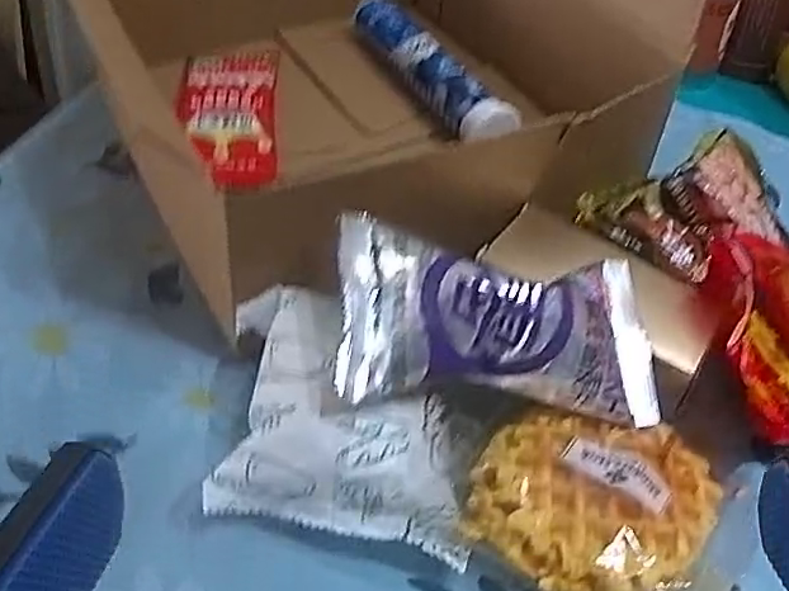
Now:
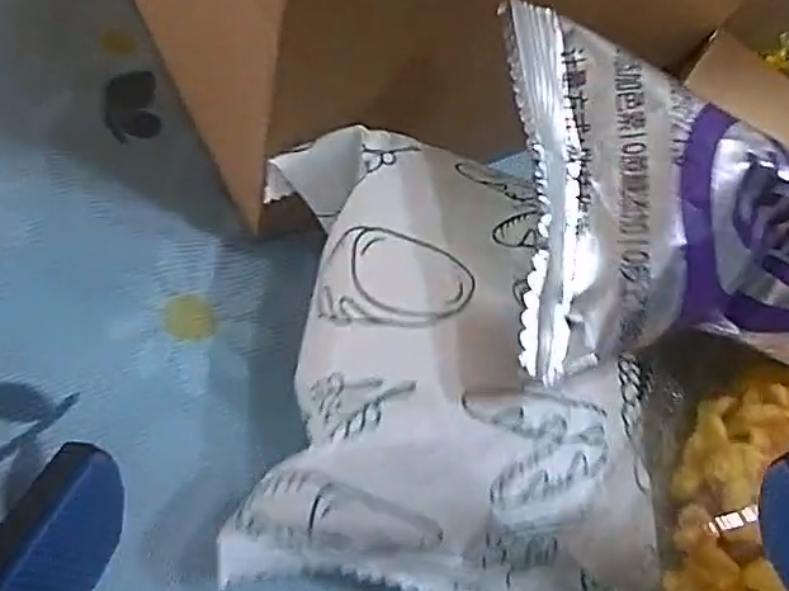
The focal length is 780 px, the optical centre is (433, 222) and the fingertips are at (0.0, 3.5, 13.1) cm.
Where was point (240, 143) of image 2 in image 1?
[223, 306]
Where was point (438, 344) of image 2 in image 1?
[310, 388]
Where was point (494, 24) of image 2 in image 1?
[345, 227]
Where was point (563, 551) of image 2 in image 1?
[385, 498]
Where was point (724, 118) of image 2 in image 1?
[453, 263]
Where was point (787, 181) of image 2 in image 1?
[483, 292]
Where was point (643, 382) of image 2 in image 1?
[445, 415]
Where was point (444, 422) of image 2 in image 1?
[311, 424]
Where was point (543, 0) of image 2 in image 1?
[371, 211]
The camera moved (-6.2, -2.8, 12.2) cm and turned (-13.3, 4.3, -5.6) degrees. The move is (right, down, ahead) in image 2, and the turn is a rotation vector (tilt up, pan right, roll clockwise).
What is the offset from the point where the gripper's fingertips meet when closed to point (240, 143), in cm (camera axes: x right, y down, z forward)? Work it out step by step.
In image 1: (223, 306)
Lens distortion: too large to triangulate
Estimated depth ≈ 16.2 cm
Right of the camera = (x - centre x) · depth / focal length = (240 - 433) · 16.2 / 780 = -4.0 cm
Down from the camera = (y - centre y) · depth / focal length = (143 - 222) · 16.2 / 780 = -1.6 cm
Offset = (right, down, depth) - fingertips = (-4.0, -1.6, 16.2) - (0.0, 3.5, 13.1) = (-4.0, -5.1, 3.1) cm
If I closed now, would that point be between the fingertips? no
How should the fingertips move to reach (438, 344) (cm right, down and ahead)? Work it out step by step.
In image 1: (310, 388)
Lens distortion: small
Corrected for the turn = (310, 388) rotated by (13.3, -4.3, 5.6) degrees = (245, 190)
Parallax in x = 245 - 438 = -193 px
Pixels from centre = 245 - 433 = -188 px
Depth = (focal length · move right - pixels from centre · move ahead) / parallax = (780 · (-6.2) - (-188) · 12.2) / (-193) = (-4836 - (-2293.6)) / (-193) = -2542.4 / (-193) = 13.2 cm
Right of the camera = (x - centre x) · depth / focal length = (438 - 433) · 13.2 / 780 = 0.1 cm
Down from the camera = (y - centre y) · depth / focal length = (344 - 222) · 13.2 / 780 = 2.1 cm
Offset = (right, down, depth) - fingertips = (0.1, 2.1, 13.2) - (0.0, 3.5, 13.1) = (0.1, -1.4, 0.1) cm
If I closed now, would that point be between the fingertips? maybe
